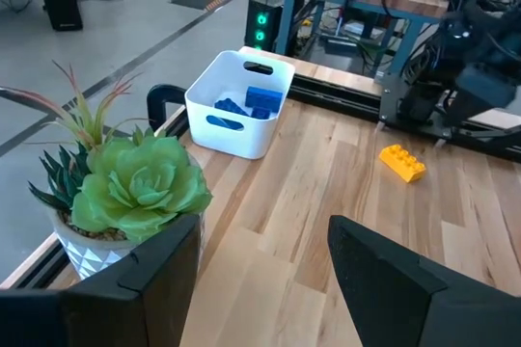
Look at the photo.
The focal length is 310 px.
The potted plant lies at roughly 229 millimetres from the camera.
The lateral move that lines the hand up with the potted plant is 94 millimetres left.
